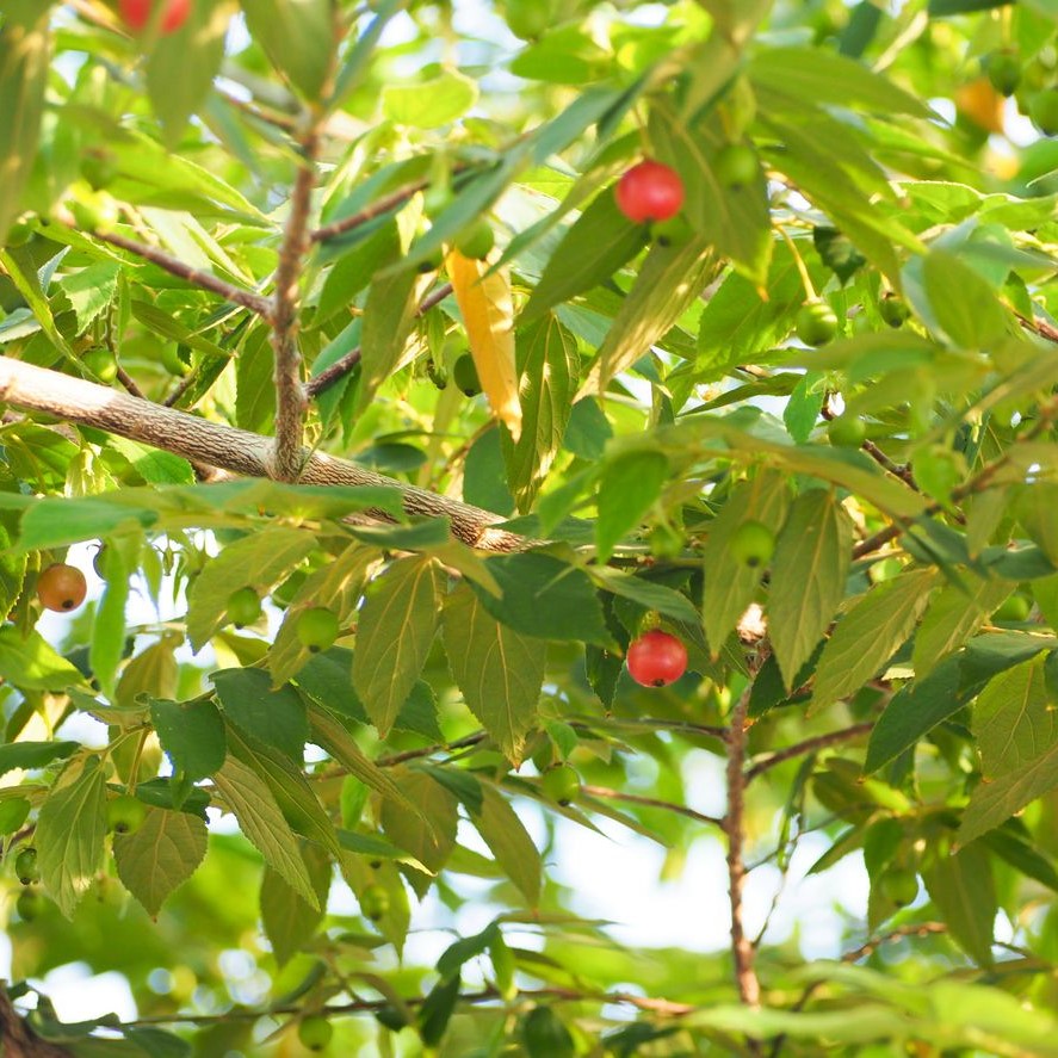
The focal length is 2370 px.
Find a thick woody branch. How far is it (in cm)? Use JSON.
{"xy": [289, 317], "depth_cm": 43.1}
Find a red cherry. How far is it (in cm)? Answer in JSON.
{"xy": [649, 192], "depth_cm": 40.8}
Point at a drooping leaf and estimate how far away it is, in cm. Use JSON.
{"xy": [494, 669], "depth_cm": 48.4}
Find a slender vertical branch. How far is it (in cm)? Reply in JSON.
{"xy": [738, 857], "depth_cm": 58.9}
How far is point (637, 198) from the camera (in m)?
0.41
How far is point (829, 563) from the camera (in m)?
0.44
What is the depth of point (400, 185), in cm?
41.2
